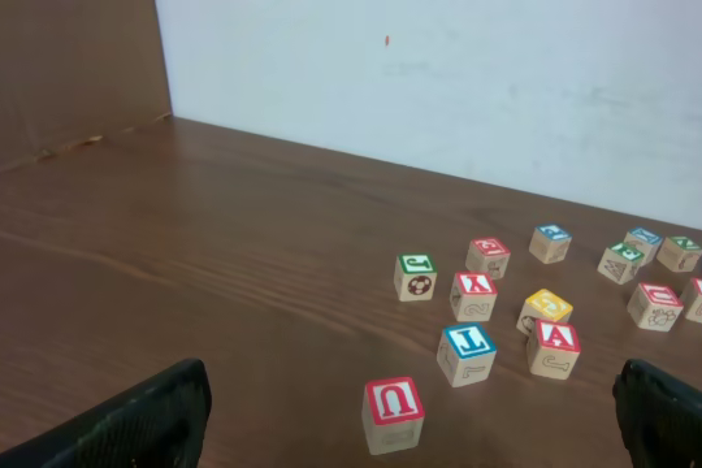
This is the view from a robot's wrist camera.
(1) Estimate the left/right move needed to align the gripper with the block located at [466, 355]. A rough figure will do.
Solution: Approximately 4 cm to the right.
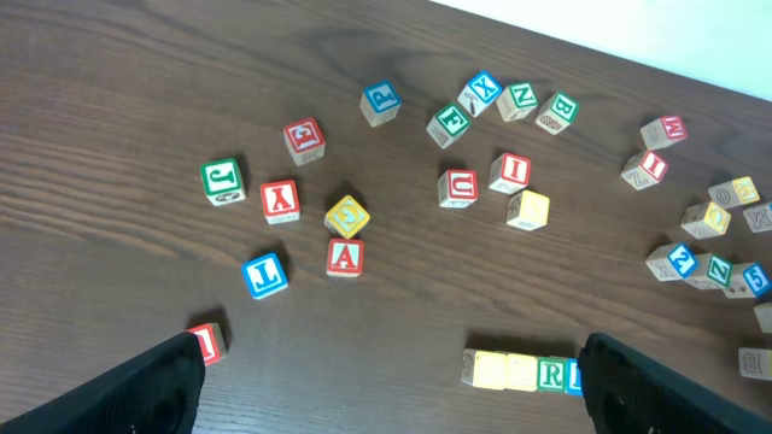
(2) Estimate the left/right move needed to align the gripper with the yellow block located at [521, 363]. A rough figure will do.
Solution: Approximately 12 cm to the right.
